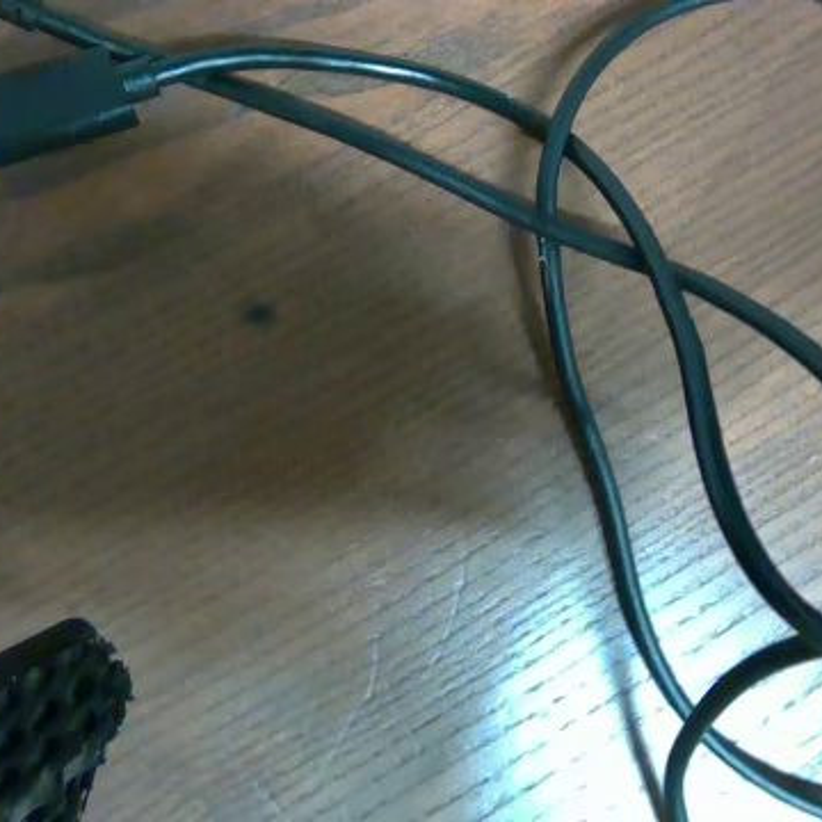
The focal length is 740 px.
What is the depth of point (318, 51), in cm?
15.8
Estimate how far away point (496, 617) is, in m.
0.166
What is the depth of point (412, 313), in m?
0.164
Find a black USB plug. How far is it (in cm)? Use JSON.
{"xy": [49, 106], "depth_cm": 14.7}
